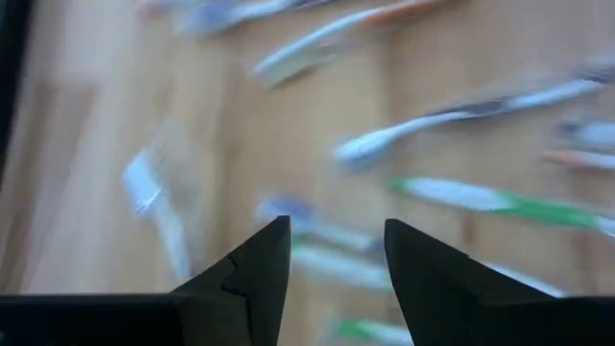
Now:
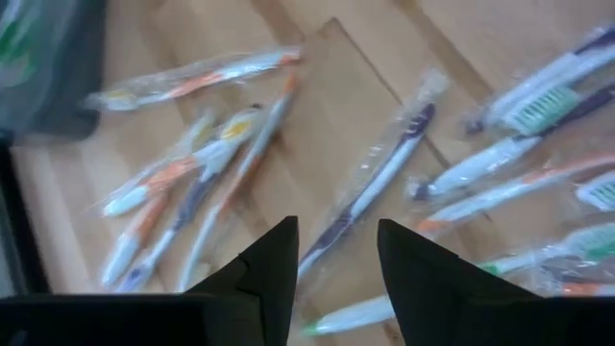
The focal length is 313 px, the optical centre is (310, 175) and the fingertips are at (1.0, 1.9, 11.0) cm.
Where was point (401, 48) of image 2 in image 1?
out of view
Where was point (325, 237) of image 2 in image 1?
[468, 108]
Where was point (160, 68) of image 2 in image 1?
out of view
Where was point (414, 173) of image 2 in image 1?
[585, 107]
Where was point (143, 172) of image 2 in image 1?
out of view
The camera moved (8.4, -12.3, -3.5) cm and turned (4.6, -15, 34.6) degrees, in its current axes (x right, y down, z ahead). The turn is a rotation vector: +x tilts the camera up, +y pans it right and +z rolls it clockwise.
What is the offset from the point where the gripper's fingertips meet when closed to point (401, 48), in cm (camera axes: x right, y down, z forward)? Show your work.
Same point in image 1: out of view, so can't triangulate
Estimated depth ~ 19.6 cm
Right of the camera ~ 5.8 cm
Down from the camera ~ -8.1 cm
Offset = (right, down, depth) - fingertips = (5.8, -8.1, 19.6) - (1.0, 1.9, 11.0) = (4.8, -10.0, 8.6) cm
If I closed now, would that point be between the fingertips? no
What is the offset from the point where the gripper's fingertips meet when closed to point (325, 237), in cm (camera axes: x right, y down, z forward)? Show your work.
Same point in image 1: (468, 108)
Lens distortion: small
Corrected for the turn = (468, 108) rotated by (-4.6, 15, -34.6) degrees = (504, 10)
Parallax in y = 10 - 237 = -227 px
Pixels from centre = 10 - 175 = -165 px
Depth = (focal length * move down - pixels from centre * move ahead) / parallax = (313 * (-12.3) - (-165) * (-3.5)) / (-227) = (-3849.9 - 577.5) / (-227) = -4427.4 / (-227) = 19.5 cm
Right of the camera = (x - centre x) * depth / focal length = (325 - 310) * 19.5 / 313 = 0.9 cm
Down from the camera = (y - centre y) * depth / focal length = (237 - 175) * 19.5 / 313 = 3.9 cm
Offset = (right, down, depth) - fingertips = (0.9, 3.9, 19.5) - (1.0, 1.9, 11.0) = (-0.1, 2.0, 8.5) cm
If I closed now, would that point be between the fingertips? no
